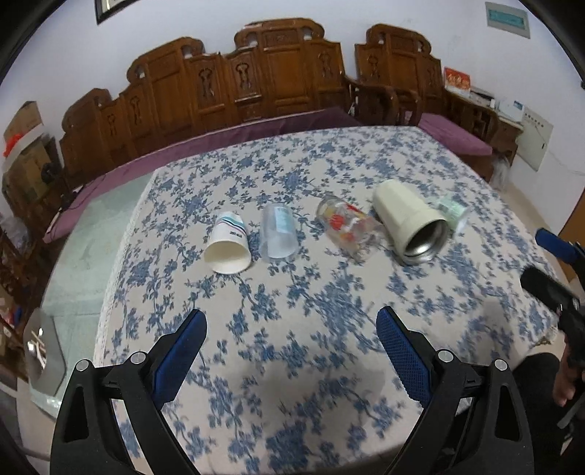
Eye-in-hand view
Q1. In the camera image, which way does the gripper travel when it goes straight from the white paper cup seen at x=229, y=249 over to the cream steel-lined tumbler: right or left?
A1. right

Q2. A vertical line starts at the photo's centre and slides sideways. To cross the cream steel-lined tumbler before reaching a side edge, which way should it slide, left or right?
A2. right

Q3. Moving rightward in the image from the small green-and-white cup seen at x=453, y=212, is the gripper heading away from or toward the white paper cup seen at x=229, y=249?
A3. away from

